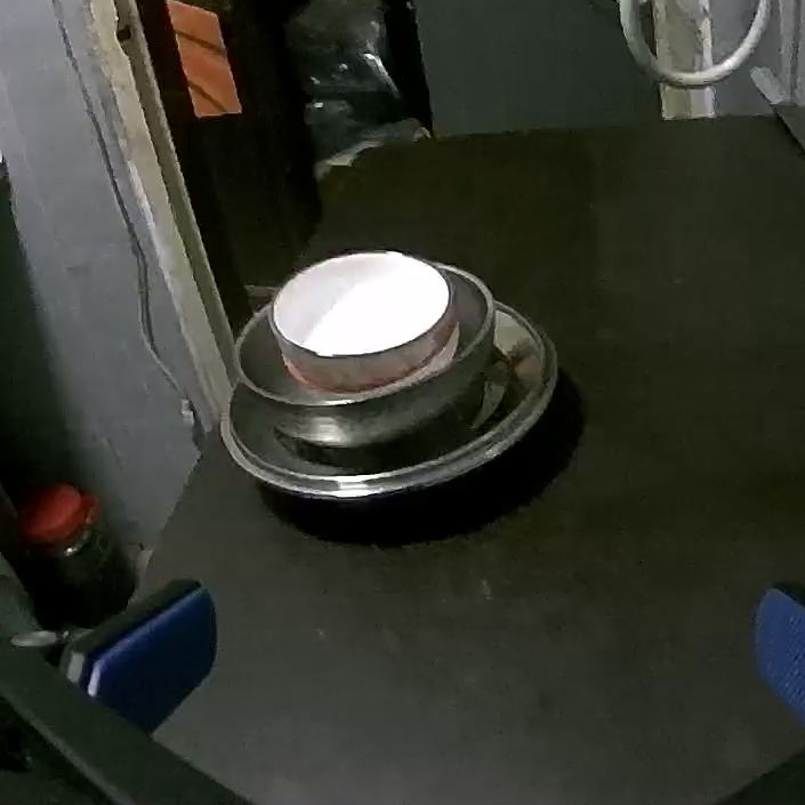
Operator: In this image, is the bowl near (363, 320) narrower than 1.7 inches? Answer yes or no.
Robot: No.
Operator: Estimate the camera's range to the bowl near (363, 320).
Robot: Roughly 15.0 inches from the viewpoint.
